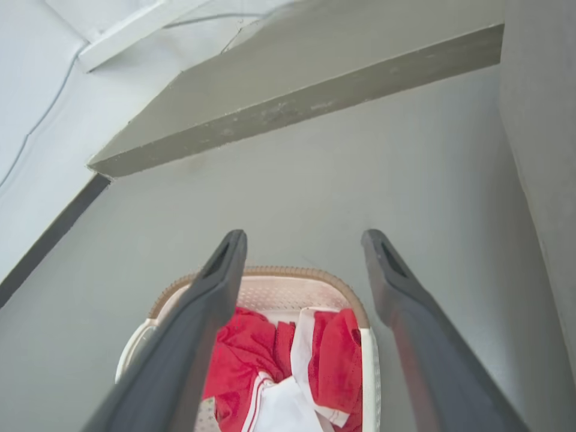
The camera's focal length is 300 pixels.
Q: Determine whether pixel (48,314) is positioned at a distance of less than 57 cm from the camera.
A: no
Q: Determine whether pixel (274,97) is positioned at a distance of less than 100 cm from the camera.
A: yes
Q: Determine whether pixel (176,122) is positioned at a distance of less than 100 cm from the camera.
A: yes
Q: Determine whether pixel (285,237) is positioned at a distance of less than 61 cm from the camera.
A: yes
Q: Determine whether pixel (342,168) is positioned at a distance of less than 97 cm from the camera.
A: yes
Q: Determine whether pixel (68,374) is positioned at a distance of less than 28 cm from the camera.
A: no
